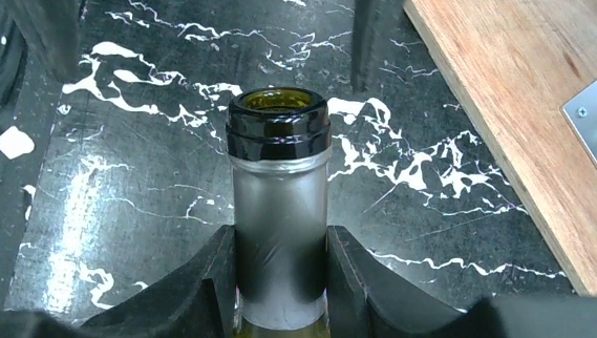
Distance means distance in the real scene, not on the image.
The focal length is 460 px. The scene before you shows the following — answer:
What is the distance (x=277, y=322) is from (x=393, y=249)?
0.645ft

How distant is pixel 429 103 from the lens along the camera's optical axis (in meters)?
0.34

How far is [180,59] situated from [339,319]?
0.24m

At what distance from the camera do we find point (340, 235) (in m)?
0.13

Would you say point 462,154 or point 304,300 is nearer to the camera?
point 304,300

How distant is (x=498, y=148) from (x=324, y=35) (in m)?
0.15

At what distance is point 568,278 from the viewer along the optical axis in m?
0.35

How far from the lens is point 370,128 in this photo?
324mm

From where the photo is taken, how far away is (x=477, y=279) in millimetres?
329

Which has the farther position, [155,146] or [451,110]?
[451,110]

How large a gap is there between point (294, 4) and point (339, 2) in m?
0.03

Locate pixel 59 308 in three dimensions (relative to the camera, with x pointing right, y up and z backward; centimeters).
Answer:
(-14.1, -8.2, -26.2)

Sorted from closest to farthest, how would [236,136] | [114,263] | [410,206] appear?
1. [236,136]
2. [114,263]
3. [410,206]

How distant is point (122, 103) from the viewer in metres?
0.29

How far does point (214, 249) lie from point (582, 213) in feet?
1.07

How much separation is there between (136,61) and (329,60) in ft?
0.43

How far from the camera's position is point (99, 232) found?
0.895 feet

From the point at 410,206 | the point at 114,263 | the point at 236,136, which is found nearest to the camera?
the point at 236,136

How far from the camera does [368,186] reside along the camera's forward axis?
0.32 meters

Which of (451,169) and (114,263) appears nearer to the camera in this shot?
(114,263)

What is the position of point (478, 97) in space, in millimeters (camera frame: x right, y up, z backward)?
(131, 52, -334)

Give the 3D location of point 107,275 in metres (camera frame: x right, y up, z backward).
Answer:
(-0.116, -0.064, -0.271)

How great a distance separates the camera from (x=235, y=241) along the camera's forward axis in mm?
133
